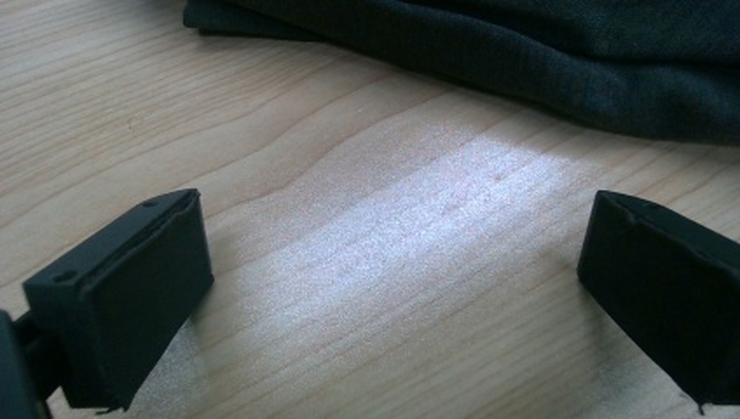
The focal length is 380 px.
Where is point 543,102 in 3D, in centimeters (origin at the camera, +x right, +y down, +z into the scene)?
(5.2, -3.2, 11.3)

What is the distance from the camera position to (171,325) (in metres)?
0.07

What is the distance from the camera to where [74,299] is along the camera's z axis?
0.05 m

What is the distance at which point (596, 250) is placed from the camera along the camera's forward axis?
0.271 ft

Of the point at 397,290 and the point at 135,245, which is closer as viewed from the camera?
the point at 135,245

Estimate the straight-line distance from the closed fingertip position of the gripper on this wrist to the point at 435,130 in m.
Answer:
0.03

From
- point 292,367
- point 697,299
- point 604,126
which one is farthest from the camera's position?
point 604,126

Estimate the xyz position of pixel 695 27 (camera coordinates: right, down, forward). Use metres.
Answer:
(0.085, -0.048, 0.098)

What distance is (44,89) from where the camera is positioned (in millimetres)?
117

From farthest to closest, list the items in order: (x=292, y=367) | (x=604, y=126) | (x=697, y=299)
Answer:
1. (x=604, y=126)
2. (x=292, y=367)
3. (x=697, y=299)

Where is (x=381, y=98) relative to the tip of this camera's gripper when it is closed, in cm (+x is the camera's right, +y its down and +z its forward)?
(-0.6, -3.7, 0.8)

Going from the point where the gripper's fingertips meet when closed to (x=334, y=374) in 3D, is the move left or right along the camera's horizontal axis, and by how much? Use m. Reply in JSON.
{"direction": "left", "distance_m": 0.018}

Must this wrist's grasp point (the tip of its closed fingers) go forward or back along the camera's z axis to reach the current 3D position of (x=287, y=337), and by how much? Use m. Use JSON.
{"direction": "back", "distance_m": 0.019}

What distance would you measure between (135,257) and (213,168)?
0.05m

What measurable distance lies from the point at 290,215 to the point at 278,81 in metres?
0.05

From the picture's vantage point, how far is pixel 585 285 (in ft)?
0.32

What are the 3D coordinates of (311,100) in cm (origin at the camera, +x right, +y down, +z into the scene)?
(-1.8, -3.4, 11.8)

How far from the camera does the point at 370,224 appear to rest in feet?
0.34

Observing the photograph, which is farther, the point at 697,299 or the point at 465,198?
the point at 465,198

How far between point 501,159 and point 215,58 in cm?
9.7

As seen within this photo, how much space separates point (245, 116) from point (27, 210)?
6.4 cm

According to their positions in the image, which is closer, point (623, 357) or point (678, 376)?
point (678, 376)

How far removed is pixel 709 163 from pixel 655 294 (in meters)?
0.07

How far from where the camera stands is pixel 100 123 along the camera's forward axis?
113 mm

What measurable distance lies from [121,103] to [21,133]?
2.9 cm

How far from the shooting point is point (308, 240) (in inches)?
4.02

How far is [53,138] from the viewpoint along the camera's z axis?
0.11 metres
